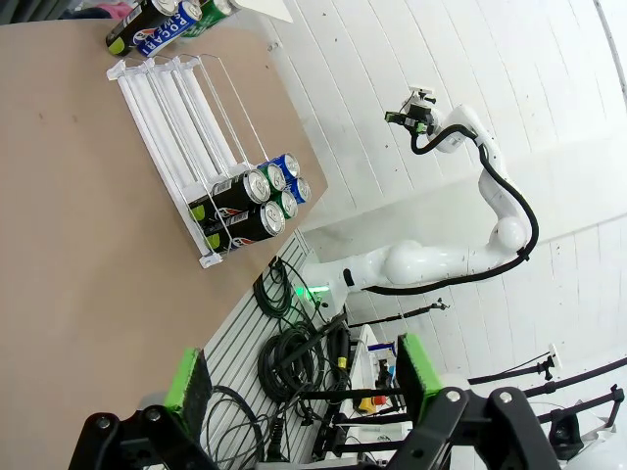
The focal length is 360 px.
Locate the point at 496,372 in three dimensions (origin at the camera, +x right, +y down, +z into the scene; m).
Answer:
(1.488, 1.078, 2.444)

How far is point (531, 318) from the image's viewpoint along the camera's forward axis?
2.158 metres

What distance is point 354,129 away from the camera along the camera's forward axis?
6.672ft

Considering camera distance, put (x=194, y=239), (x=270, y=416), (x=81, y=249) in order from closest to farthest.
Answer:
1. (x=81, y=249)
2. (x=194, y=239)
3. (x=270, y=416)

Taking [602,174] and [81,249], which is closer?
[81,249]

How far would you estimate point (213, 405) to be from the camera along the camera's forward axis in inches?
26.85

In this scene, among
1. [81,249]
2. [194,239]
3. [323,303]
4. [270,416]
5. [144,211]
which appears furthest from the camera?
[323,303]

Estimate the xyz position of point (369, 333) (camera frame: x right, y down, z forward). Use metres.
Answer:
(0.245, 0.396, 1.430)

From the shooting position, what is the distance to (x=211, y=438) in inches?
25.41

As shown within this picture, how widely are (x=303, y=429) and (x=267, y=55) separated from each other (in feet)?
3.828

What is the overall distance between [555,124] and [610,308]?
1454 millimetres

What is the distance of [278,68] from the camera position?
199.1 centimetres

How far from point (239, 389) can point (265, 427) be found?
0.450 feet

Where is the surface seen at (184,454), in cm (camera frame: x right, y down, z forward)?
(-3.4, 5.9, 8.0)

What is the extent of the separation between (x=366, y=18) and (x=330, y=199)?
1.149 m

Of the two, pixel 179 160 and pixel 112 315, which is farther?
pixel 179 160

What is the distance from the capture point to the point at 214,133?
697 mm

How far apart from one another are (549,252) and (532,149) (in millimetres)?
674

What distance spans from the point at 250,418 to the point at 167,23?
85.4 cm

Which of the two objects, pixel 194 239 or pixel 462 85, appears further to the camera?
pixel 462 85

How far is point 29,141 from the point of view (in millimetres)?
341

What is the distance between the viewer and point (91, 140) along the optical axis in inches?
17.08

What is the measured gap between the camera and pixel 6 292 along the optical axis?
11.22 inches
